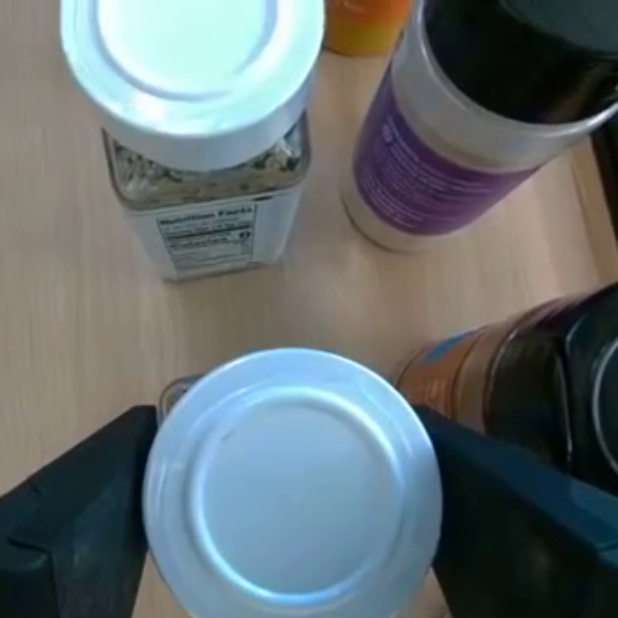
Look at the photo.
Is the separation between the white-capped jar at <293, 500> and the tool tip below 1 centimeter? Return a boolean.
False
